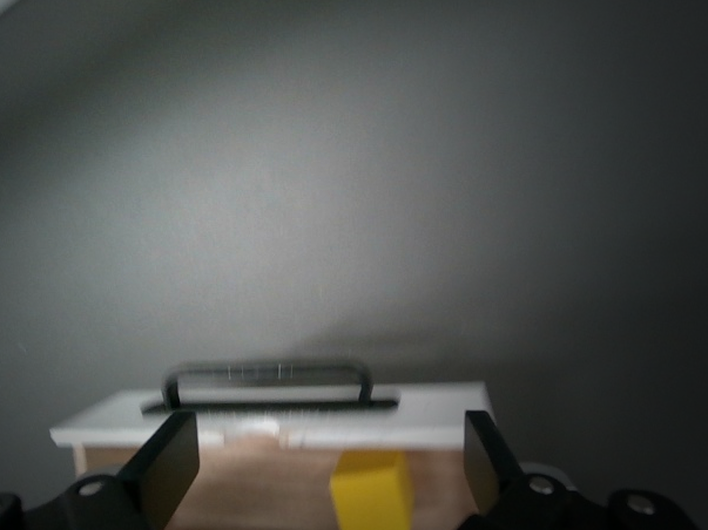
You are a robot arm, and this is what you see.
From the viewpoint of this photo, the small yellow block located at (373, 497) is 12.9 in away.
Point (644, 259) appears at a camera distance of 17.0 in.
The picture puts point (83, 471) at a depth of 14.2 in.
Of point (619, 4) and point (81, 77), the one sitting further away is point (81, 77).
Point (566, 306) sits 17.6 in from the camera.
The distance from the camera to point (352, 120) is 18.1 in.
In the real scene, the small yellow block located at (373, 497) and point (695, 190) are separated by 15.5 in, point to point.
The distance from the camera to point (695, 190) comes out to 16.5 in.
